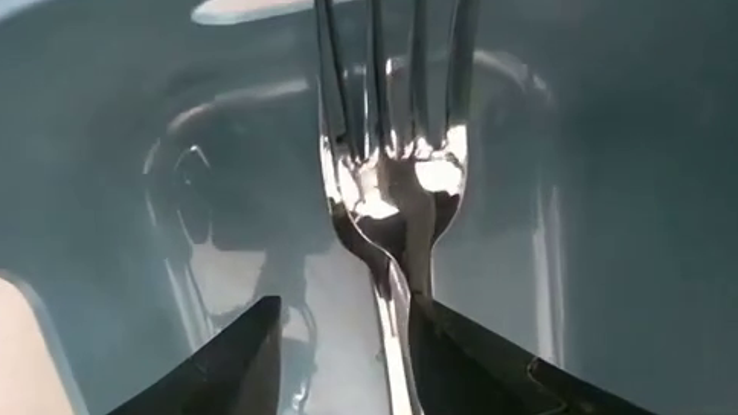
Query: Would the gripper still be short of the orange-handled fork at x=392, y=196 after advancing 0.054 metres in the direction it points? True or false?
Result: false
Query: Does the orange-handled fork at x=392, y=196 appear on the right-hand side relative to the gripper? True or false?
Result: true
